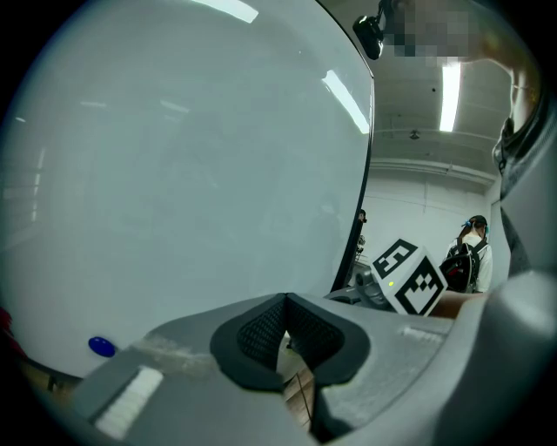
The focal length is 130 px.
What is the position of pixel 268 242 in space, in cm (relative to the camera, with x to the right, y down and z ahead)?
(-1.3, 2.2, 15.6)

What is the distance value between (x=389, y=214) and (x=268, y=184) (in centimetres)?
238.6

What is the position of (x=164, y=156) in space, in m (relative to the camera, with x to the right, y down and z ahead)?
(-0.085, -0.051, 0.073)

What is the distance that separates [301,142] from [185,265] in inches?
7.36

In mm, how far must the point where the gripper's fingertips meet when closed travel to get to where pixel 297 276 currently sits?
108

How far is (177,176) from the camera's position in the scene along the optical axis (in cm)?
8.3

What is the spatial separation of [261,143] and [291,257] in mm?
153

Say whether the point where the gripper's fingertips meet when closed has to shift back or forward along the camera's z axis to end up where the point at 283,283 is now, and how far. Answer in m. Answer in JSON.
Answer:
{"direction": "forward", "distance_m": 0.083}

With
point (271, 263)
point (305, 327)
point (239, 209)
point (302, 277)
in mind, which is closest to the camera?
point (305, 327)

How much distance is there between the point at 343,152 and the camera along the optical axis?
213 millimetres

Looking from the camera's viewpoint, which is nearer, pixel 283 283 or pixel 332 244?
pixel 283 283

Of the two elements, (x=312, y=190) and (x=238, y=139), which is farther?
(x=312, y=190)

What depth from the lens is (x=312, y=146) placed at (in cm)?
16.4

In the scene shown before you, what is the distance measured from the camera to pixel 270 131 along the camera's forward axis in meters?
0.122

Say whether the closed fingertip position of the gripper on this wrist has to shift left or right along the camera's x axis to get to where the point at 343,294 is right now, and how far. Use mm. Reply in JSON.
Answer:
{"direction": "right", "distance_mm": 92}

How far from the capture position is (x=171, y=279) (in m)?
0.093

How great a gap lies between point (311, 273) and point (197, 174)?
23.1cm

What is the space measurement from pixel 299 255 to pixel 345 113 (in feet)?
0.930

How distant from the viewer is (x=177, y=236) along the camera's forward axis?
92 millimetres

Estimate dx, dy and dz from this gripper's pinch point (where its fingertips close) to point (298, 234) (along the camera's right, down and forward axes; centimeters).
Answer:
(1.9, -3.9, 7.7)

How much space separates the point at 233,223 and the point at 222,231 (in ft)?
0.043

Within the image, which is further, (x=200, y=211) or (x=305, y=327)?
(x=200, y=211)

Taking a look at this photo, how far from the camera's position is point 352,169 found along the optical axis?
24.2 centimetres

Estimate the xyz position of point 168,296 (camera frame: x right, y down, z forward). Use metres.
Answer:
(-0.104, 0.068, 0.092)

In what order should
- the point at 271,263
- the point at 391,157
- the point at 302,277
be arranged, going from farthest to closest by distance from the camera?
the point at 391,157, the point at 302,277, the point at 271,263

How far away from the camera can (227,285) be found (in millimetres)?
132

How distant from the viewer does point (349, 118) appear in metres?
0.205
